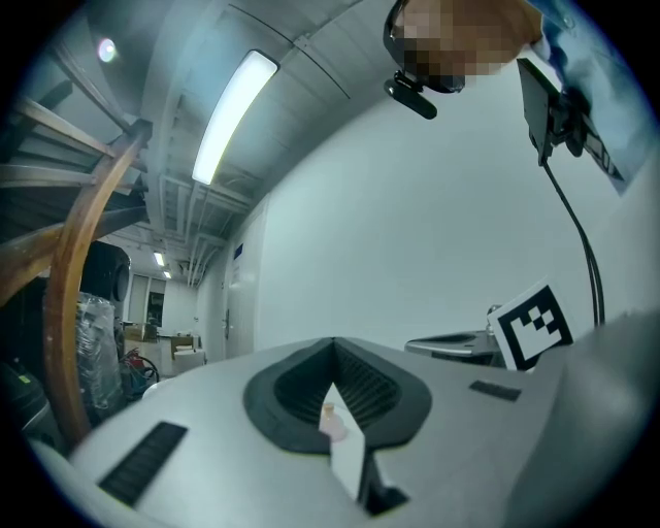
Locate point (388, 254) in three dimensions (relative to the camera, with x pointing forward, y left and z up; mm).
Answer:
(443, -164, 33)

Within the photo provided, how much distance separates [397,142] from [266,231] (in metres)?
0.847

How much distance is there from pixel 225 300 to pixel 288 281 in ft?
3.629

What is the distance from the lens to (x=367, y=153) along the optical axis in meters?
0.534

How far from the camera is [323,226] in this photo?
0.627m

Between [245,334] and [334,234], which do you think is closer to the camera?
[334,234]

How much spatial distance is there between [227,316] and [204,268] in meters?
1.583

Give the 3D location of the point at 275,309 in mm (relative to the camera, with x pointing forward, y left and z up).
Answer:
(770, 293, -232)

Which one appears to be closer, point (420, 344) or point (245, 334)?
point (420, 344)

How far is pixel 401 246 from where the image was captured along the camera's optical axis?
0.420 metres

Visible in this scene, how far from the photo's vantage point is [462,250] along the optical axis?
31.7cm

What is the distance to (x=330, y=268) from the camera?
1.883 ft

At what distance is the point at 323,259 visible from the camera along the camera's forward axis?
60.3cm

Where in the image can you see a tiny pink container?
[331, 417]

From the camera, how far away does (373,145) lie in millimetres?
519

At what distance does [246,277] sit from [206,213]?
0.917 m

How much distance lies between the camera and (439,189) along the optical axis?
14.26 inches

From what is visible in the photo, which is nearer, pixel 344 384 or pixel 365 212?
pixel 344 384
